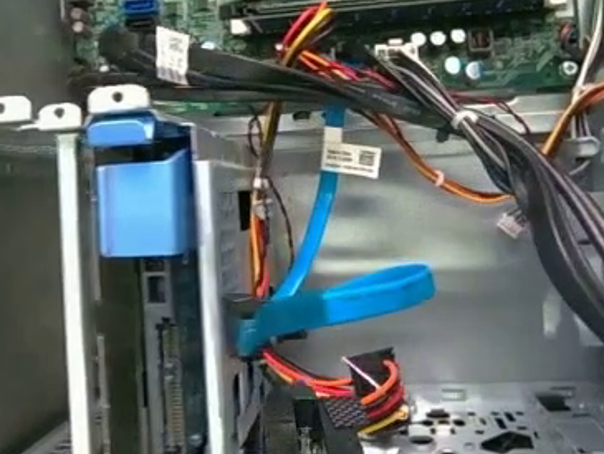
checking depth order, the spot at pixel (x=487, y=212) or the spot at pixel (x=201, y=401) nearer the camera?
A: the spot at pixel (x=201, y=401) B: the spot at pixel (x=487, y=212)
A
Less than 56 cm from the camera: is that where the spot at pixel (x=441, y=226) is?
A: No B: Yes
B
Please estimate how far the spot at pixel (x=201, y=401) lies from the spot at pixel (x=103, y=342).
A: 0.3 cm B: 0.7 cm C: 3.3 cm D: 1.5 cm
C
Is the spot at pixel (x=397, y=83) or is the spot at pixel (x=535, y=60) the farther one from the camera?
A: the spot at pixel (x=397, y=83) B: the spot at pixel (x=535, y=60)
B
